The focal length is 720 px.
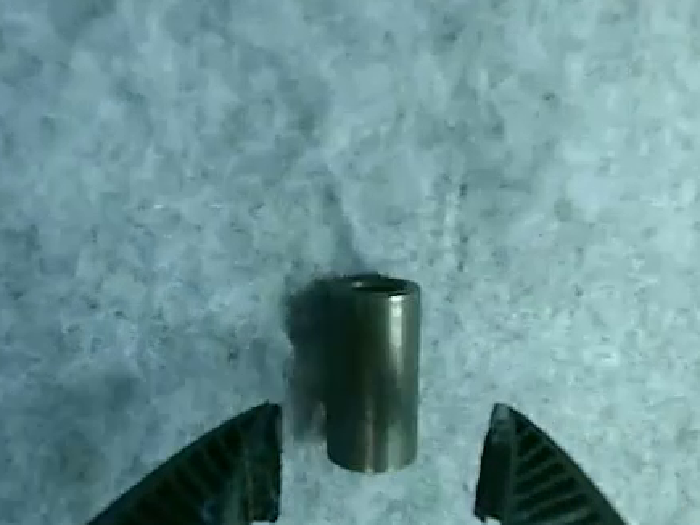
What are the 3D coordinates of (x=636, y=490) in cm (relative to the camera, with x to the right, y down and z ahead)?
(7.1, 5.7, 18.0)

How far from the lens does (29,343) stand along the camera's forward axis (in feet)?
0.41

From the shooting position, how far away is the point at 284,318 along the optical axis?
140 millimetres

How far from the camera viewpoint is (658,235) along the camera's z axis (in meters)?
0.17

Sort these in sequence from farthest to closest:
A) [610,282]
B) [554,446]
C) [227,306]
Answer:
[610,282] > [227,306] > [554,446]

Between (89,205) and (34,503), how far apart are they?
0.178 feet

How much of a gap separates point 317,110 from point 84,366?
0.206 ft

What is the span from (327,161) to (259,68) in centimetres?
2.1

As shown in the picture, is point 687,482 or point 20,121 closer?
point 20,121

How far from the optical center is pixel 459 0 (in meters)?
0.14

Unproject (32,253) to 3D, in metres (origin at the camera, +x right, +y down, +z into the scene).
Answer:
(-0.053, -0.001, 0.122)

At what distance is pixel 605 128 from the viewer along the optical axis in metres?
0.16

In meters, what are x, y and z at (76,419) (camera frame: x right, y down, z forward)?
(-0.049, 0.028, 0.129)

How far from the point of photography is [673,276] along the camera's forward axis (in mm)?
173

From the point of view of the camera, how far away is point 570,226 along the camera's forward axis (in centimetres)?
16.0

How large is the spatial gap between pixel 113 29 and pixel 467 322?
0.290 feet

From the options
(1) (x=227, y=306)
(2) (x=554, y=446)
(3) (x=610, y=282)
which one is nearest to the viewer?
(2) (x=554, y=446)

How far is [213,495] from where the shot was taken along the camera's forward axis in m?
0.10

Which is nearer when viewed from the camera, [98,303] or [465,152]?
[98,303]

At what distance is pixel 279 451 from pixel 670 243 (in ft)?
0.35

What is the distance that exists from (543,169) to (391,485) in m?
0.07

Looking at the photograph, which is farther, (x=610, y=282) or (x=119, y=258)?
(x=610, y=282)

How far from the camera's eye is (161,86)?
0.12m
